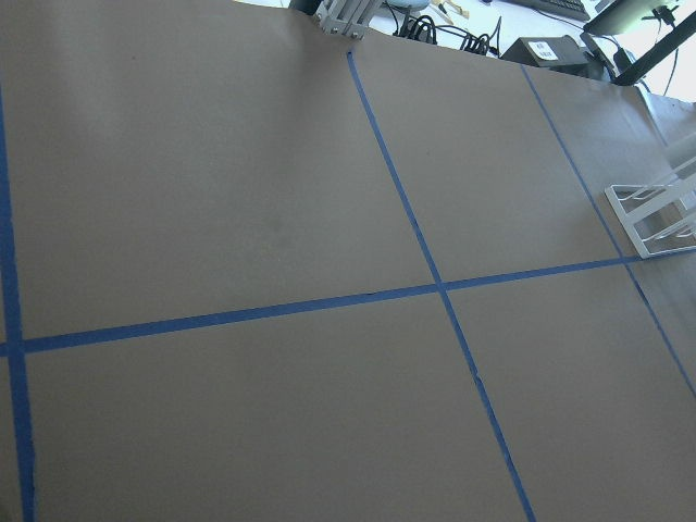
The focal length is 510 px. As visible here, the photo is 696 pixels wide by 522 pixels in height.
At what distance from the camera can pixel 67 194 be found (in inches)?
16.10

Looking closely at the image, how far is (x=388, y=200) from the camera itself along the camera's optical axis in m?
0.588

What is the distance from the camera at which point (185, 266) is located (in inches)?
16.93

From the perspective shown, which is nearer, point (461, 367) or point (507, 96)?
point (461, 367)

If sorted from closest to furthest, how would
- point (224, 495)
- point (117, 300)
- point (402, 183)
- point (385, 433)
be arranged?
1. point (224, 495)
2. point (117, 300)
3. point (385, 433)
4. point (402, 183)

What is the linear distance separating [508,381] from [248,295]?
0.986ft

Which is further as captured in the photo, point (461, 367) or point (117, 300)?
point (461, 367)

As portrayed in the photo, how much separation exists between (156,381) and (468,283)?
360 millimetres

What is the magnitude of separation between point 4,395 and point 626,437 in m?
0.635

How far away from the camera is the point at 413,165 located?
0.639m

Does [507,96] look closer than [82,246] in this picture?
No

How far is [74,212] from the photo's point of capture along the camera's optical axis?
1.329 feet

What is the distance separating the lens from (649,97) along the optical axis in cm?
117.3

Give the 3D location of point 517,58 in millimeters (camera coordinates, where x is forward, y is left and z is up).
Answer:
(1068, -356, 435)

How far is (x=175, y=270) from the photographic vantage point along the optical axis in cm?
42.5

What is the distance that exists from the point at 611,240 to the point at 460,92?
1.084 feet

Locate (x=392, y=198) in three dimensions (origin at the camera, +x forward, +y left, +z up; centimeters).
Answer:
(59.2, -5.1, 7.7)

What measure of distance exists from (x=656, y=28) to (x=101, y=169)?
1.342 m

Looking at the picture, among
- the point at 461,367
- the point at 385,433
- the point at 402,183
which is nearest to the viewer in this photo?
the point at 385,433

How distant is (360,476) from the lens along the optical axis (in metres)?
0.422

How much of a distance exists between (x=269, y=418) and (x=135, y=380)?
0.107 meters

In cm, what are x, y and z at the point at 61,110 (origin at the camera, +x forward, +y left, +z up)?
(43.9, 25.0, 13.4)

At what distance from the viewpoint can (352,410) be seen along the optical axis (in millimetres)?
446
